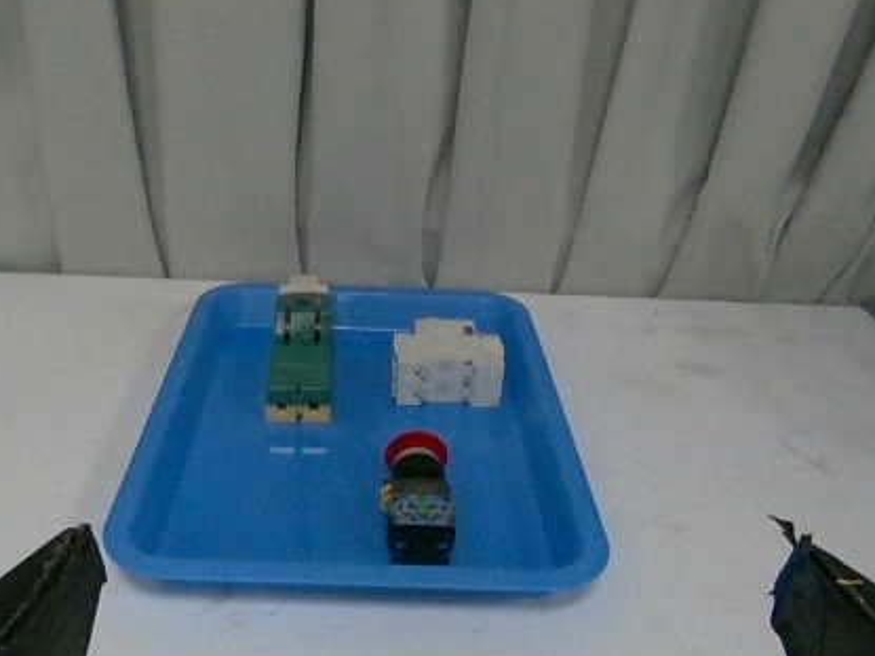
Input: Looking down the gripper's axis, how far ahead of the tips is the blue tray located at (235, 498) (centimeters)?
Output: 31.7 cm
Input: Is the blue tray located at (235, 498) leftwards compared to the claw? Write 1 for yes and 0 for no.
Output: 1
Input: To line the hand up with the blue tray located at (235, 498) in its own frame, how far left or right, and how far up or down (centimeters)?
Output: left 7.9 cm and down 25.4 cm
